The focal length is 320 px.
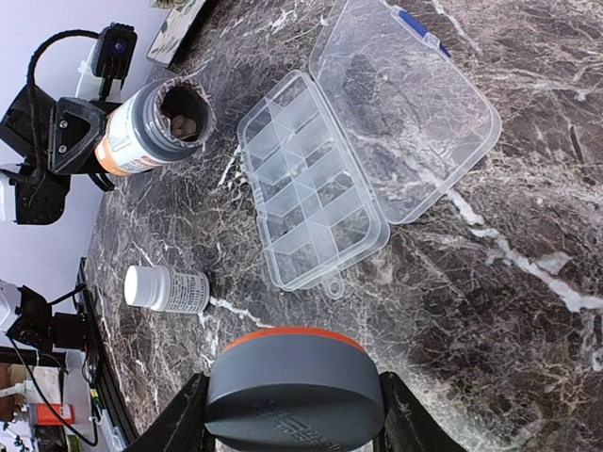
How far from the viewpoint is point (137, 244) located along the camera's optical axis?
36.5 cm

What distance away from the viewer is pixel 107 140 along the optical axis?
190 mm

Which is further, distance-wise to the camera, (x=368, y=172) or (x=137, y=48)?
(x=137, y=48)

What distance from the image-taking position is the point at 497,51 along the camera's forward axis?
120mm

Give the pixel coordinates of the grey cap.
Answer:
(294, 381)

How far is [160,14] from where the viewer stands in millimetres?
531

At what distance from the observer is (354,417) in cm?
7.2

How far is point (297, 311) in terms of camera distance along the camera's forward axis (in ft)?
0.576

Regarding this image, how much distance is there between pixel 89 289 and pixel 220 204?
1.430ft

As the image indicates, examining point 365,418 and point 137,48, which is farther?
point 137,48

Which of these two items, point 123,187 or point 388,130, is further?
point 123,187

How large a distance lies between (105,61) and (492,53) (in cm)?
30.0

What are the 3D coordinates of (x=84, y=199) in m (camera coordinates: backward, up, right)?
(-0.578, 0.058, -0.435)

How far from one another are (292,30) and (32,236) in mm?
649

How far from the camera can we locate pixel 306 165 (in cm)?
19.3

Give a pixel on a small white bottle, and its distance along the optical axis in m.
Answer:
[171,289], 0.209 m

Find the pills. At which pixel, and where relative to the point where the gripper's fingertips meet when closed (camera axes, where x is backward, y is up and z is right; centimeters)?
[184,123], offset (-9.0, 11.5, -6.7)

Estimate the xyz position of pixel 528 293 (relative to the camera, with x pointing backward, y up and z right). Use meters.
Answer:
(-0.099, -0.025, 0.090)

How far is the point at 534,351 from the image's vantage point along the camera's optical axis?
0.301ft

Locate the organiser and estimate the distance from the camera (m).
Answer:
(316, 184), 0.185 m

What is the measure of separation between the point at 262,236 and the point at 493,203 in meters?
0.138
